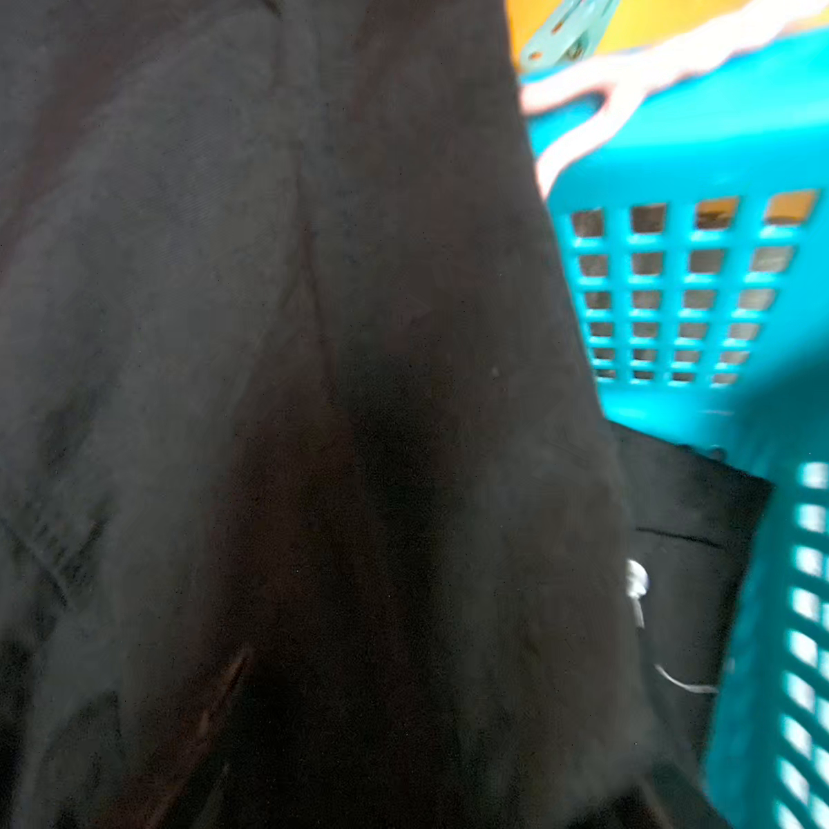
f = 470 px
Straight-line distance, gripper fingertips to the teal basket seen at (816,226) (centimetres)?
I estimate 10.6 centimetres.
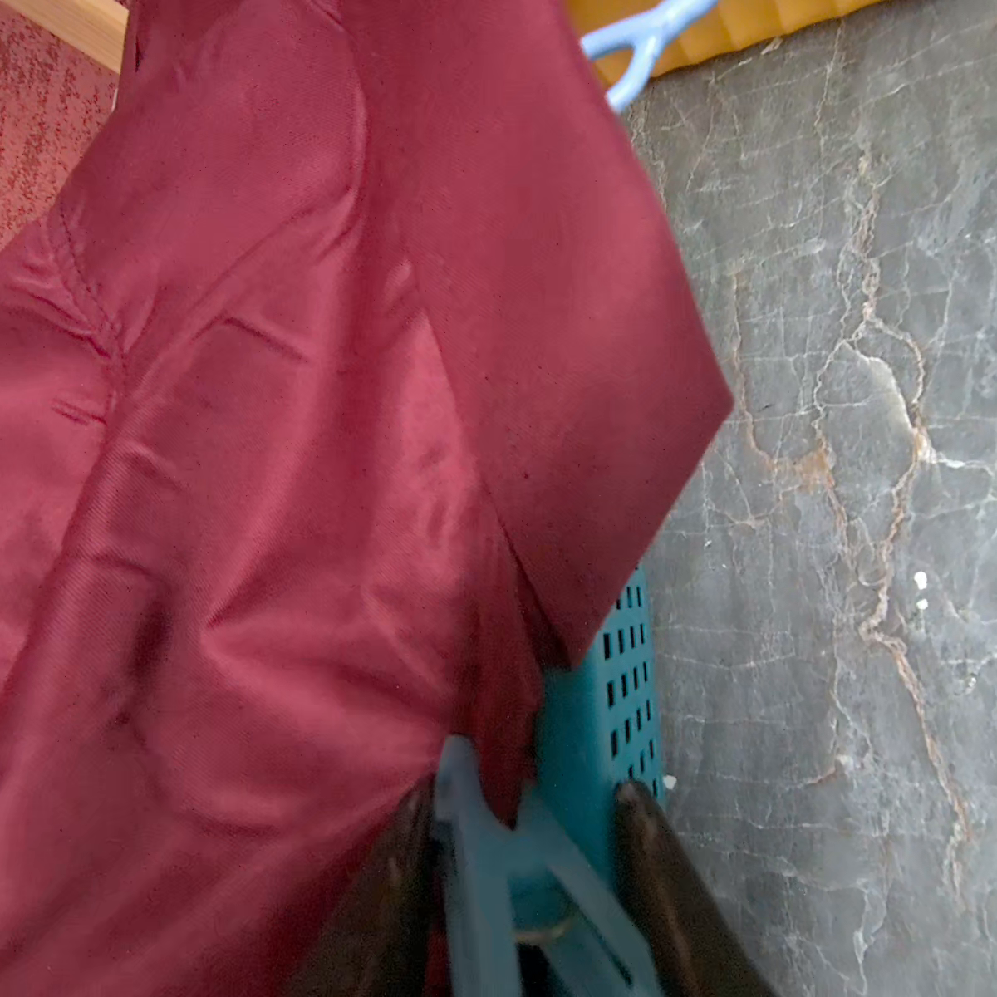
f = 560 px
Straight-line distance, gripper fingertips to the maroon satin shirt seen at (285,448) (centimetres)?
I estimate 7.5 centimetres.
